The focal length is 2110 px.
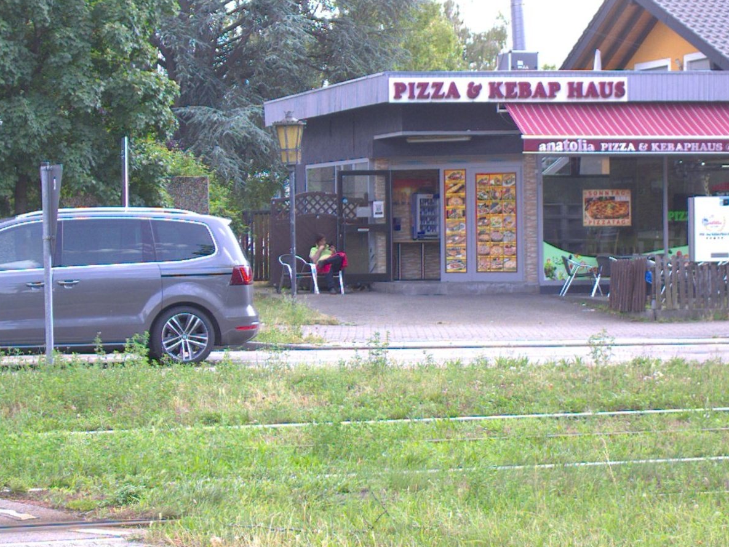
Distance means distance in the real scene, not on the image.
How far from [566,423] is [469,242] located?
2521cm

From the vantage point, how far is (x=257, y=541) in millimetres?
9135

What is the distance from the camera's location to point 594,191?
46.8 meters

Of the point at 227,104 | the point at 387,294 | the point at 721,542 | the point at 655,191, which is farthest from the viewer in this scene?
the point at 227,104

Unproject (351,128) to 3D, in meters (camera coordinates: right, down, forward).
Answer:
(-0.26, -2.90, 42.58)

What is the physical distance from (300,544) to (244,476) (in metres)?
2.85

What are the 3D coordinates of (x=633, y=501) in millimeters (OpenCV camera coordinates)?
(1335, 1123, 10547)

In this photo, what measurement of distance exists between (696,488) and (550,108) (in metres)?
26.5

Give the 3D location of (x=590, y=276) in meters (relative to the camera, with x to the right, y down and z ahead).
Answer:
(4.06, 0.05, 38.13)

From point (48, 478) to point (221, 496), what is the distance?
1601 millimetres

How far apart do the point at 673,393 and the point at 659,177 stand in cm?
2774

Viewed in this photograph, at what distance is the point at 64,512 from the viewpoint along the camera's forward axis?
1066 centimetres

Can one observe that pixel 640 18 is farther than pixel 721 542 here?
Yes

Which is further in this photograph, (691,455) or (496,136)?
(496,136)

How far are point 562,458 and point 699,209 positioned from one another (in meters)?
26.3

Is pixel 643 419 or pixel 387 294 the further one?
pixel 387 294

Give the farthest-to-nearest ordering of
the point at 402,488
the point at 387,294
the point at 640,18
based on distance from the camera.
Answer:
the point at 640,18, the point at 387,294, the point at 402,488

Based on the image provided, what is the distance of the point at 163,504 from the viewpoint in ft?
35.5

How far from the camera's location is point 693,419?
1594cm

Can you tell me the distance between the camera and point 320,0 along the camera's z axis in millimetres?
62280

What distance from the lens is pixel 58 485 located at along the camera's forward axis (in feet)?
38.6

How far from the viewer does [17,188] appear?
32.3 m

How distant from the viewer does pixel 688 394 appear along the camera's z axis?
56.3 feet
